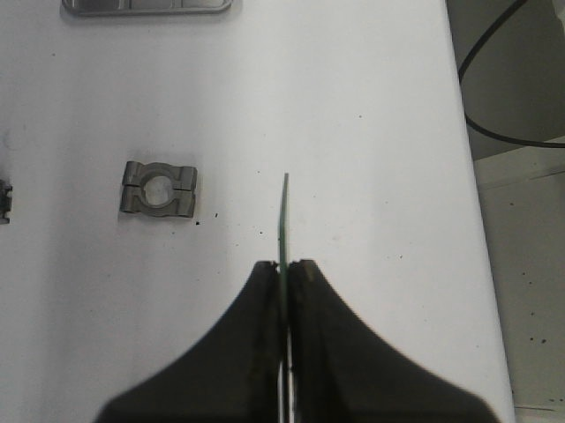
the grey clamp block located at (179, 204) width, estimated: 5.1 centimeters
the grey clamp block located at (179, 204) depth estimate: 31.5 centimeters
